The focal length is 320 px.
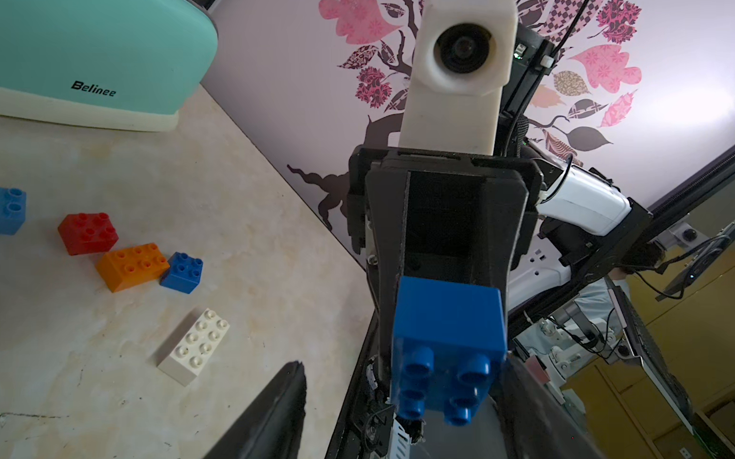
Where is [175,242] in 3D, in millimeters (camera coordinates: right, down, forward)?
(-232, 12, 419)

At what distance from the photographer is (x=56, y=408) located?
26.0 centimetres

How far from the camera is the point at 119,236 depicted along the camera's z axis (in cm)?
36.9

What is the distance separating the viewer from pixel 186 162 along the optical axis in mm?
523

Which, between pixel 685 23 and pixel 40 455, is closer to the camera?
pixel 40 455

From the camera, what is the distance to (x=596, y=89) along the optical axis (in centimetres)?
63.1

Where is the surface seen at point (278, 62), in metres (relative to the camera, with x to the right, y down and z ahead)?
(-0.202, -0.364, 0.734)

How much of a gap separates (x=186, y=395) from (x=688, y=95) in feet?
3.19

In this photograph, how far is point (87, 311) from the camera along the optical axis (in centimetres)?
30.8

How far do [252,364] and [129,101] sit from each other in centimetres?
34.7

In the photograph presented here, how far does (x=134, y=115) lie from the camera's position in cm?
45.1

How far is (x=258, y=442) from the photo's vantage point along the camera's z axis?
73mm

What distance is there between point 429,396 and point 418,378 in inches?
0.59

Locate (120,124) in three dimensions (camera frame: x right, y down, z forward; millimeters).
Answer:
(-323, -132, 445)

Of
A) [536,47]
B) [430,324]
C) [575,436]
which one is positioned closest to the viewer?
[575,436]

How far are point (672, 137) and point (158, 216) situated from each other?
3.123 ft

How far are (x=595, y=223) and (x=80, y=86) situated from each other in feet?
2.02

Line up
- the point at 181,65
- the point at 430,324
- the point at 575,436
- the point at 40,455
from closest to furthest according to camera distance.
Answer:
the point at 575,436 → the point at 430,324 → the point at 40,455 → the point at 181,65

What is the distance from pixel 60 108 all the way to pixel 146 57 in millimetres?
101

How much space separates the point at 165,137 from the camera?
0.52m

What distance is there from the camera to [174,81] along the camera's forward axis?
45.4cm

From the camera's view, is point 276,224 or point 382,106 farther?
point 382,106

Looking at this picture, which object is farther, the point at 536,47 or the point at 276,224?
the point at 276,224
